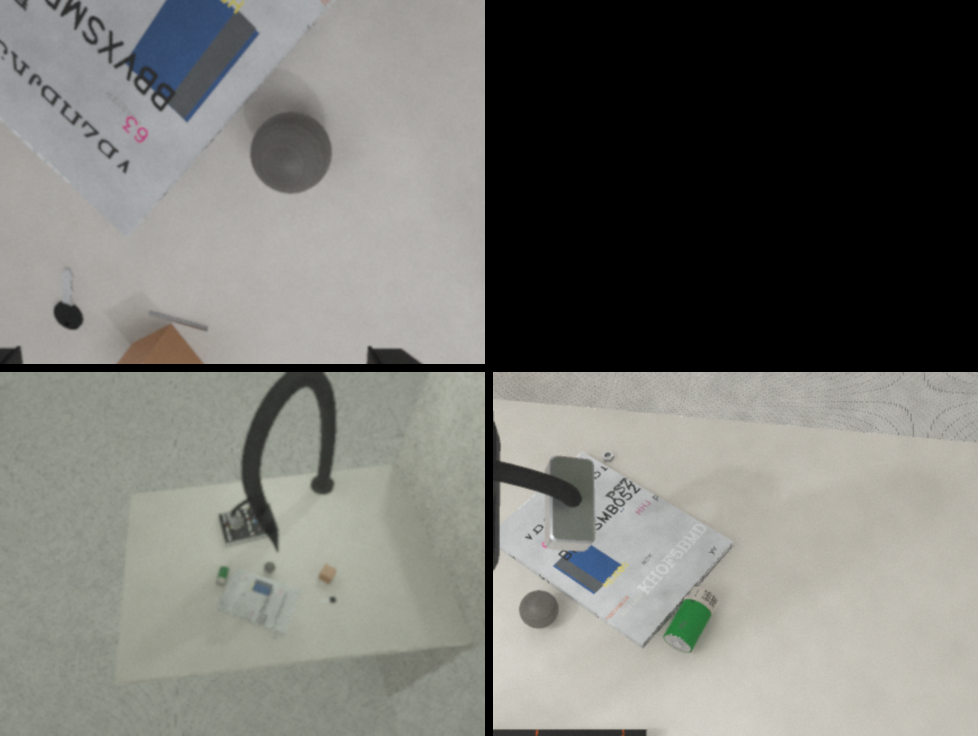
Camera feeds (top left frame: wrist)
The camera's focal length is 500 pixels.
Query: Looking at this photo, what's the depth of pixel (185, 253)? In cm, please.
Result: The camera is 31.2 centimetres from pixel (185, 253).
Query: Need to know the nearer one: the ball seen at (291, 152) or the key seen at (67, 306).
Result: Going with the ball.
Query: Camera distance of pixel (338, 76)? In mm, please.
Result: About 243 millimetres.
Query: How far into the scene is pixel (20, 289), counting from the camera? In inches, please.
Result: Close to 14.7 inches.
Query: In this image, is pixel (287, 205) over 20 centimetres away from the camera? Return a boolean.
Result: true
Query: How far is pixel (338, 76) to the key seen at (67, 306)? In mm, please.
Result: It's about 253 millimetres.
